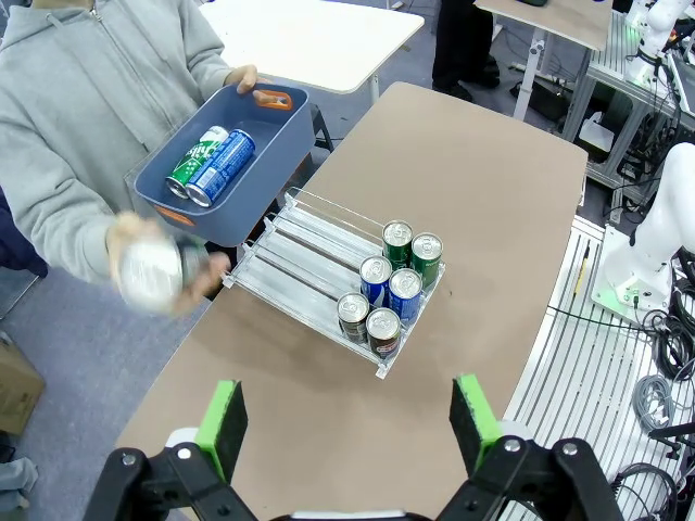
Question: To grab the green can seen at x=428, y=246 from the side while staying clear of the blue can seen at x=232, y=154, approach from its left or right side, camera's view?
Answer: Right.

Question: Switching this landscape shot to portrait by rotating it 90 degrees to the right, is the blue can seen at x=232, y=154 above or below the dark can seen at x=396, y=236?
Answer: Above.

